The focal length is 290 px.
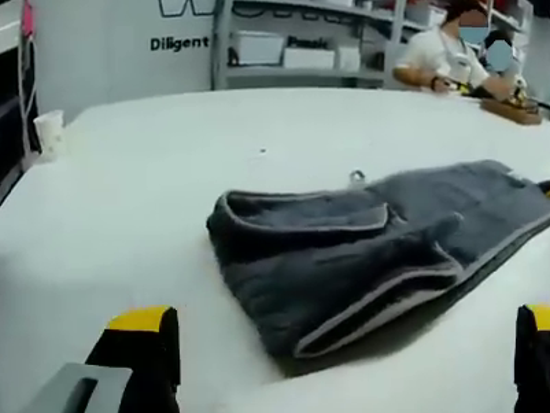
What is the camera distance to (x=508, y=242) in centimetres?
23.8

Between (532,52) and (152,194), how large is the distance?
6300 mm

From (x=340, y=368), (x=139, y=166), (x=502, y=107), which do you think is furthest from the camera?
(x=502, y=107)

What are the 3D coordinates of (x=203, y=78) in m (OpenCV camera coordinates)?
(-0.691, -1.109, 2.398)

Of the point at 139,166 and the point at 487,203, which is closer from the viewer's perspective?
the point at 487,203

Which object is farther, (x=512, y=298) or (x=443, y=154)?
(x=443, y=154)

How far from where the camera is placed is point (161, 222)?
312 mm

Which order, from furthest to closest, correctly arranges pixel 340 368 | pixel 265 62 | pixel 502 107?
pixel 265 62
pixel 502 107
pixel 340 368

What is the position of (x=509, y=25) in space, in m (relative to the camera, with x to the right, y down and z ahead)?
(3.218, -2.638, 2.539)

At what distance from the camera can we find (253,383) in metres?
0.165

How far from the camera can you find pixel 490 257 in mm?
223

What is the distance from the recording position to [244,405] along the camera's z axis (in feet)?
0.496

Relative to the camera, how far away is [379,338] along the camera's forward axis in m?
0.188

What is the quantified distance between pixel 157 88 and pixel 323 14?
173.4cm

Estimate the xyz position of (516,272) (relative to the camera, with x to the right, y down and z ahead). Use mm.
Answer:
(245, 77, 221)

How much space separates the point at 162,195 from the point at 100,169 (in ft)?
0.562

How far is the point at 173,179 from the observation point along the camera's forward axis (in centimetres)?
40.1

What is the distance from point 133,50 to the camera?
2.026 metres

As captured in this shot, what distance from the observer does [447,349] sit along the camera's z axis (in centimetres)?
16.9

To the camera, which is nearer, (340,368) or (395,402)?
(395,402)

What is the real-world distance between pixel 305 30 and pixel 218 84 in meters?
1.168

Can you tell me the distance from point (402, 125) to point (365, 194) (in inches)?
16.61

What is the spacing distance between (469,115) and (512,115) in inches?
12.42
